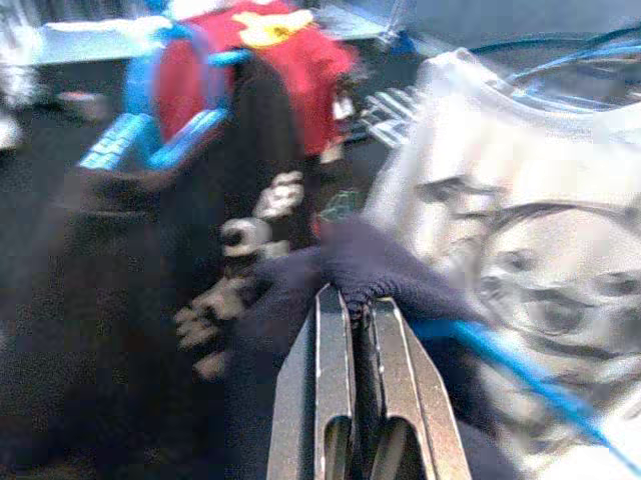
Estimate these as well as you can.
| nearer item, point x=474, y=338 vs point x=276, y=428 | Point x=276, y=428. |
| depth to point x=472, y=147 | 17.7 inches. |
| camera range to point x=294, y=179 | 13.7 inches. |
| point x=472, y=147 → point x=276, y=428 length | 17.5 inches. |
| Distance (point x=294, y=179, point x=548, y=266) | 12.8 inches. |
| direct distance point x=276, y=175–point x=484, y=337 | 9.8 inches. |
